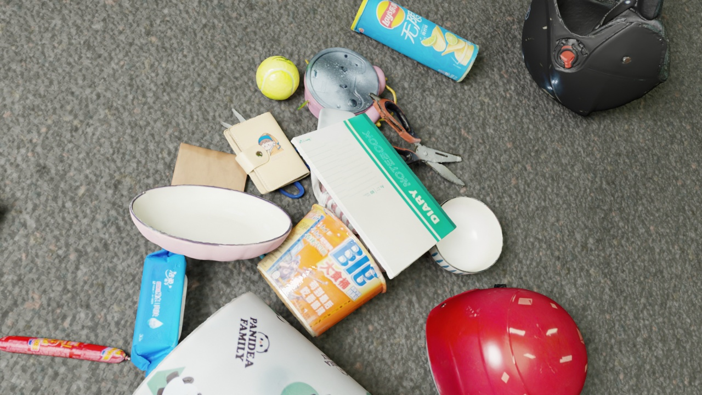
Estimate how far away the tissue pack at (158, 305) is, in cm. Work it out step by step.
Edge pixels: (164, 249), (146, 376)
Actual span parallel to the image plane: about 15.6 cm
Span in pixels = sqrt((164 - 146)^2 + (376 - 249)^2) = 128 px
Focal length: about 500 px
Distance = focal length * actual span / span in pixels = 500 * 15.6 / 128 = 60.9 cm
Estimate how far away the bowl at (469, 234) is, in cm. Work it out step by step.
Edge pixels: (465, 196), (465, 274)
Actual span parallel to the image plane: about 11.9 cm
Span in pixels = 274 - 196 = 78 px
Distance = focal length * actual span / span in pixels = 500 * 11.9 / 78 = 76.3 cm
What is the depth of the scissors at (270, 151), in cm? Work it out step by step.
Edge pixels: (232, 109), (285, 186)
Actual span parallel to the image plane: about 14.0 cm
Span in pixels = sqrt((285 - 232)^2 + (186 - 109)^2) = 93 px
Distance = focal length * actual span / span in pixels = 500 * 14.0 / 93 = 75.3 cm
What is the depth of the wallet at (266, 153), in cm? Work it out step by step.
Edge pixels: (237, 116), (283, 186)
Actual span parallel to the image plane: about 12.3 cm
Span in pixels = sqrt((283 - 237)^2 + (186 - 116)^2) = 84 px
Distance = focal length * actual span / span in pixels = 500 * 12.3 / 84 = 73.2 cm
